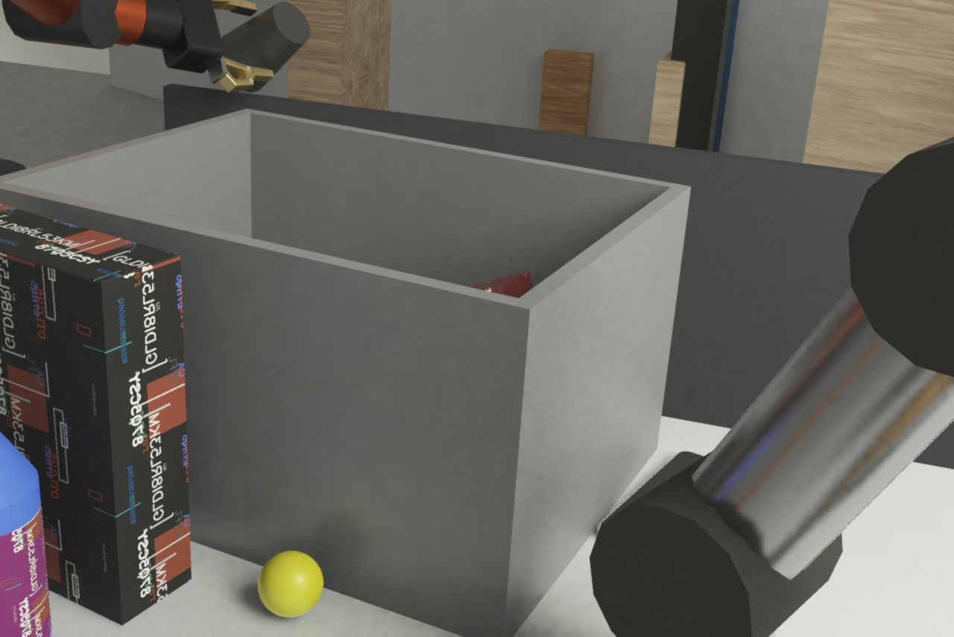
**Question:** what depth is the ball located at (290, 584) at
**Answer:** 71.8 centimeters

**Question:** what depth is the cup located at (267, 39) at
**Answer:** 130.6 centimeters

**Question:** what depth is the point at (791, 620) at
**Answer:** 76.7 centimeters

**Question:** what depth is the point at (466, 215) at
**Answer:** 97.1 centimeters

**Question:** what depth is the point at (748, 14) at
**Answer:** 354.1 centimeters

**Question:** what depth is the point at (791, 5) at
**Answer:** 344.8 centimeters

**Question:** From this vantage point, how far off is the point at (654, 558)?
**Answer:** 57.5 centimeters

